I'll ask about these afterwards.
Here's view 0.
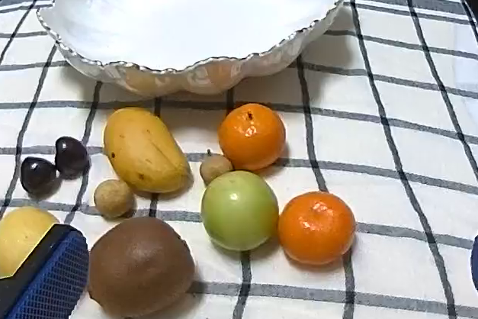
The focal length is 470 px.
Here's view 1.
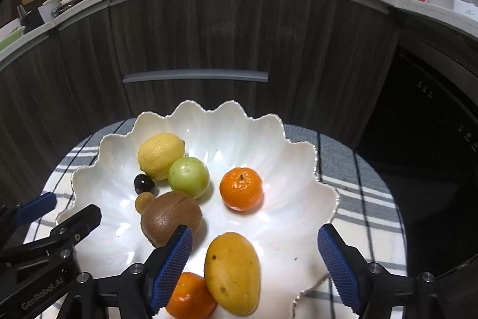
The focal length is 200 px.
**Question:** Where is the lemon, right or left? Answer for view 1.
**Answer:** Left

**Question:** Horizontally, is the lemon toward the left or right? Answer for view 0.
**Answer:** Left

